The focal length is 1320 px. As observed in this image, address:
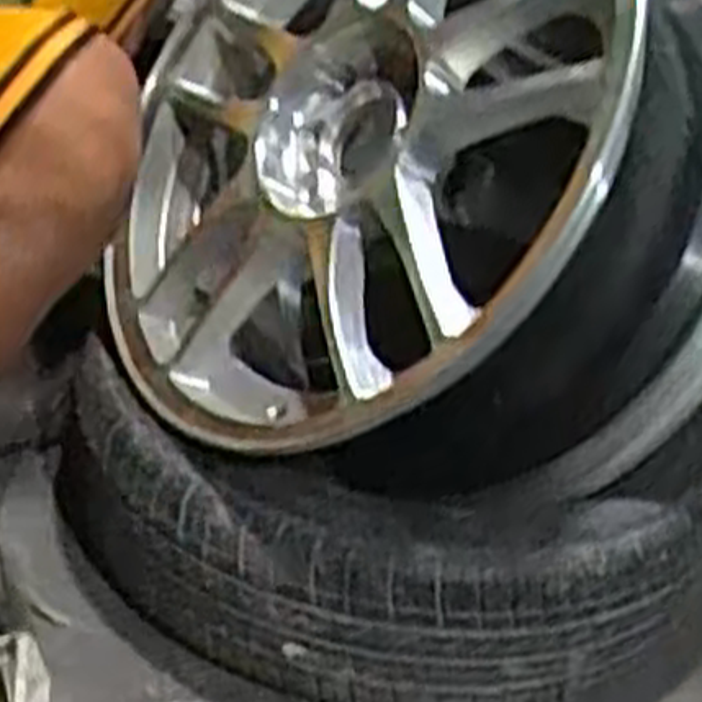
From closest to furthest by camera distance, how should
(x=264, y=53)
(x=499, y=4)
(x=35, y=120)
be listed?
(x=35, y=120) → (x=499, y=4) → (x=264, y=53)

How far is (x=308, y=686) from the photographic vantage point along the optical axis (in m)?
0.861

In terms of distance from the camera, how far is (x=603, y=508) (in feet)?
2.806

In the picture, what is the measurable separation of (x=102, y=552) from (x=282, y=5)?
0.452m

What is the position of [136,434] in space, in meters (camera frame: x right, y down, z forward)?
(-0.150, 0.059, 0.924)

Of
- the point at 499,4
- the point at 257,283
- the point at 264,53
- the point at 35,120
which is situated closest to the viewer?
the point at 35,120

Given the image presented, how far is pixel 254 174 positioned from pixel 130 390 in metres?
0.180

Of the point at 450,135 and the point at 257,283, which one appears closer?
the point at 450,135

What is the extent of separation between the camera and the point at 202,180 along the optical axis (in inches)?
39.53

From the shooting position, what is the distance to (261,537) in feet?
2.726

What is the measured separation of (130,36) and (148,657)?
48.1cm

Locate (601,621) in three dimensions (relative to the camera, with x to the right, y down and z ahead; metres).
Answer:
(0.162, 0.175, 0.846)

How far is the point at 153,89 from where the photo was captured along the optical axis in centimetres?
104.1

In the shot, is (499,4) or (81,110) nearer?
(81,110)

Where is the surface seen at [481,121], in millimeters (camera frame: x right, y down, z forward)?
(78, -136, 780)

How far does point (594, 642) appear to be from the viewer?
852 mm

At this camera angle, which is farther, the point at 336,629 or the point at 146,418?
the point at 146,418

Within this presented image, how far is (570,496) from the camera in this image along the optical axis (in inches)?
33.87

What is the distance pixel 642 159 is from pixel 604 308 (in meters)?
0.097

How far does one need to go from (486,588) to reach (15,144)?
389mm

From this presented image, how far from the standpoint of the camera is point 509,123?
77.5 centimetres

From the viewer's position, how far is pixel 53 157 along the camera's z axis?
673mm

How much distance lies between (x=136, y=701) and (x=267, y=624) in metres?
0.106
